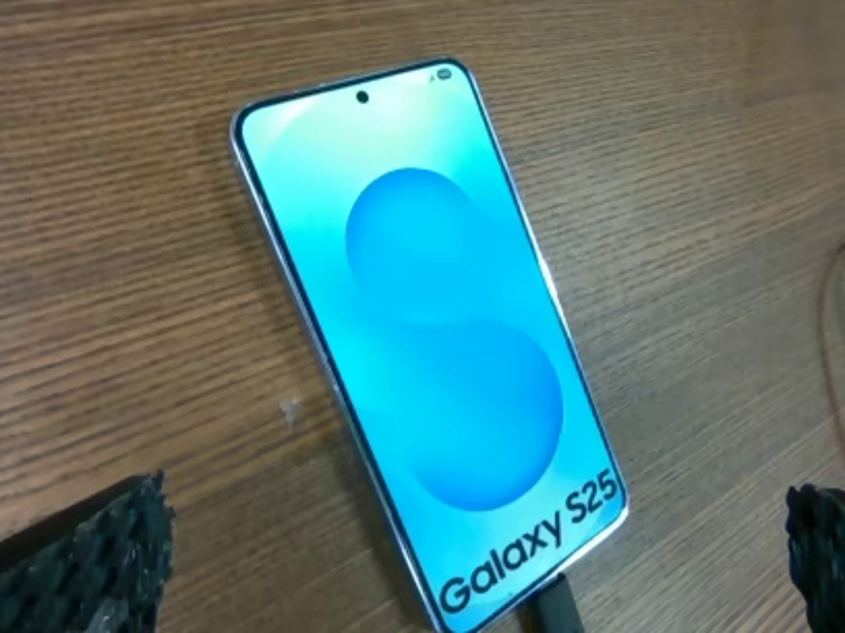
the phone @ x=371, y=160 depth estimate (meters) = 0.172
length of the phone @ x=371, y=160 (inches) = 5.7
